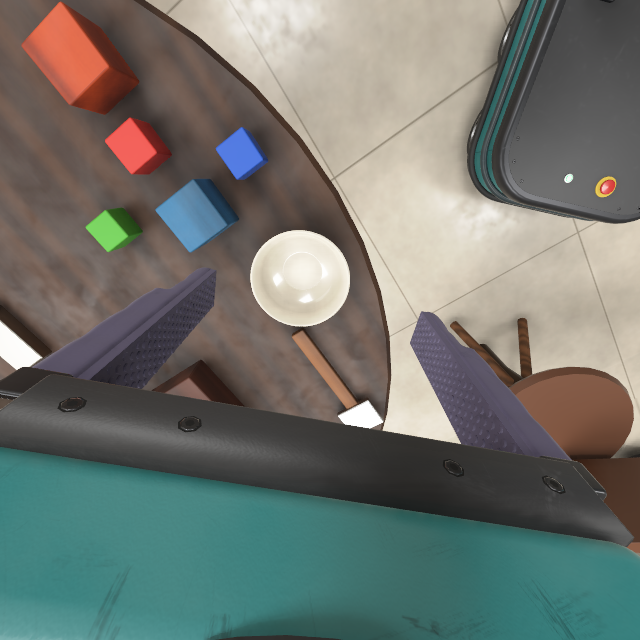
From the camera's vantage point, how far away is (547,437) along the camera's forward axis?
109 mm

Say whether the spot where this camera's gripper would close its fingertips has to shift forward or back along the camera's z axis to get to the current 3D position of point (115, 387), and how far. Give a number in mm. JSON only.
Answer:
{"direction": "back", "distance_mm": 134}

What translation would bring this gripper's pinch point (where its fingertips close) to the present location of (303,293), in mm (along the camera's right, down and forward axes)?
(-18, -24, 177)

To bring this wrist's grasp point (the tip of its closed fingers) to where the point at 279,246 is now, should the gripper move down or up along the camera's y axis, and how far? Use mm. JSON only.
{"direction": "up", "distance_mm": 72}

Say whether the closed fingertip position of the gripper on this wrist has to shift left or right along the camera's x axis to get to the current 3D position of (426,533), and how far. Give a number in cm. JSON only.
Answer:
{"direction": "right", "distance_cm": 2.0}

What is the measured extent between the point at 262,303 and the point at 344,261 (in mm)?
99

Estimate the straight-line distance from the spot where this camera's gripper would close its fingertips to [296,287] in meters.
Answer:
0.181

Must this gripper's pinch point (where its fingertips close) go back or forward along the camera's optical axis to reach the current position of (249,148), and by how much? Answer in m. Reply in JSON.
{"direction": "forward", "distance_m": 0.096}

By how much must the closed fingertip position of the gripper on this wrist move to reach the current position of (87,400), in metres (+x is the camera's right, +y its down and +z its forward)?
(-0.048, 0.025, -0.139)

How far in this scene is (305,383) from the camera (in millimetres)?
447

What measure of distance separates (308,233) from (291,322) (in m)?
0.099

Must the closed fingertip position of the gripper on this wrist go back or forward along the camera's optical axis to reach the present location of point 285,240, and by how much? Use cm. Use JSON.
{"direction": "forward", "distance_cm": 14.3}

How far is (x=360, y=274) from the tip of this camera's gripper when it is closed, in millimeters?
189

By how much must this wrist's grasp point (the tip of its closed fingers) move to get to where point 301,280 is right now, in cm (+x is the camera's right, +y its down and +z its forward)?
(-2.0, -3.8, 17.3)

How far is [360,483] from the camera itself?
0.064 m

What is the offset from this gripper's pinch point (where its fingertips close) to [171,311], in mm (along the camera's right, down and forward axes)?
(-62, 4, -68)

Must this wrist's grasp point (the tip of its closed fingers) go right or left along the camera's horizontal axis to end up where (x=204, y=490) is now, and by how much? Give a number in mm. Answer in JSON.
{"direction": "left", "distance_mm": 18}

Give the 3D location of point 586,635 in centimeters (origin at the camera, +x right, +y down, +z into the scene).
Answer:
(3.8, 4.6, 4.7)

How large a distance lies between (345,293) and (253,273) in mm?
98

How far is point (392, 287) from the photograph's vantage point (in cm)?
119.8
